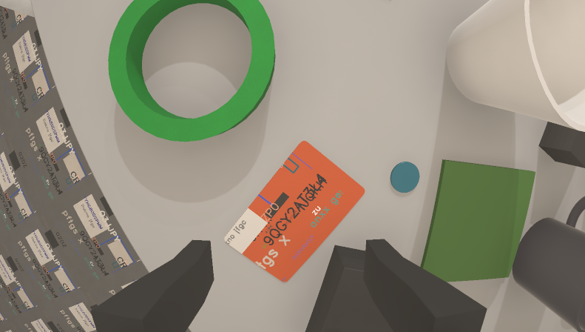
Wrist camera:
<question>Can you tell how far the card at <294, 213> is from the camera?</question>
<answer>Maybe 206 mm.</answer>
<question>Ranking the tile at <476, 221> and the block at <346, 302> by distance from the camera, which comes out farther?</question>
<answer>It would be the tile.</answer>
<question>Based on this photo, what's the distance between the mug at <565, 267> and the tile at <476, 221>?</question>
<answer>They're about 83 mm apart.</answer>
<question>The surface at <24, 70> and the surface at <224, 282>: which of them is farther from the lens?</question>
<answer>The surface at <24, 70> is more distant.</answer>
